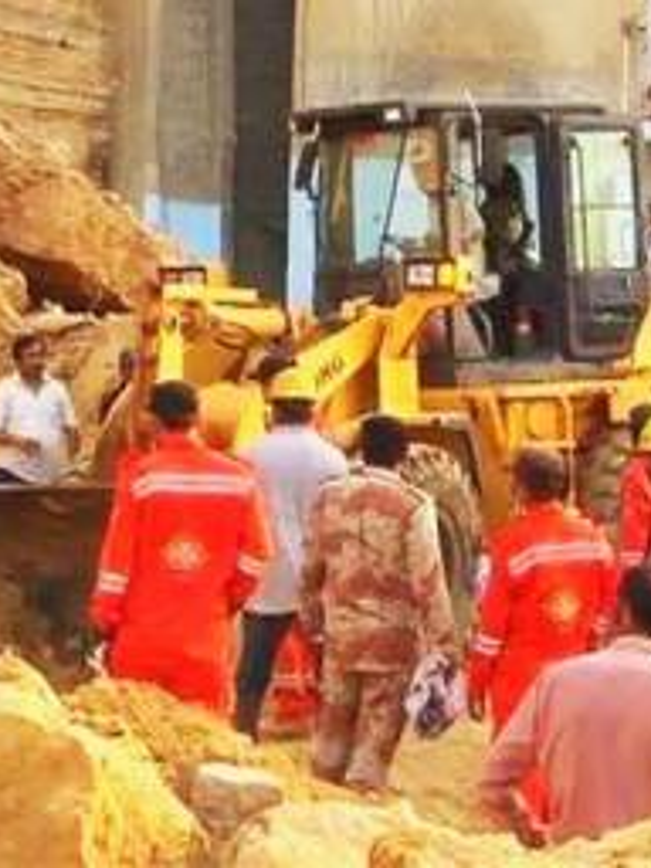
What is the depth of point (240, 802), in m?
6.789
